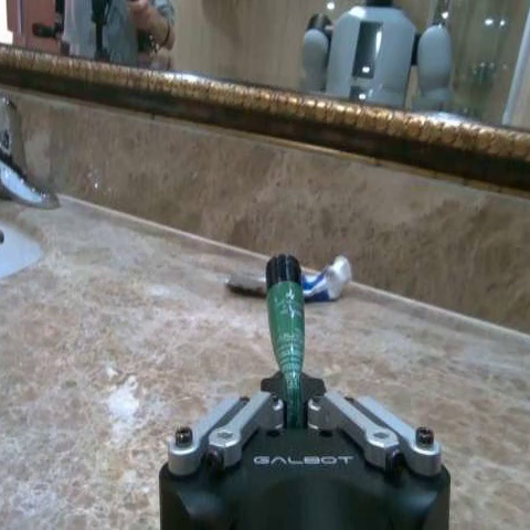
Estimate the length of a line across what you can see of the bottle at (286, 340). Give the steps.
Actual span: about 2.0 cm
Edge pixels: (271, 341), (303, 340)
Apparent span = sqrt((303 - 271)^2 + (341 - 340)^2) = 32 px
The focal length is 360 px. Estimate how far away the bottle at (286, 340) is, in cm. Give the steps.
Distance = focal length * actual span / apparent span = 360 * 2.0 / 32 = 22.5 cm
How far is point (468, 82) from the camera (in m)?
2.070
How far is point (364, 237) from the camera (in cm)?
48.7
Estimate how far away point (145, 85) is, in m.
0.545
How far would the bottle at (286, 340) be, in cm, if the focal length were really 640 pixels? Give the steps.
Distance = focal length * actual span / apparent span = 640 * 2.0 / 32 = 40.0 cm
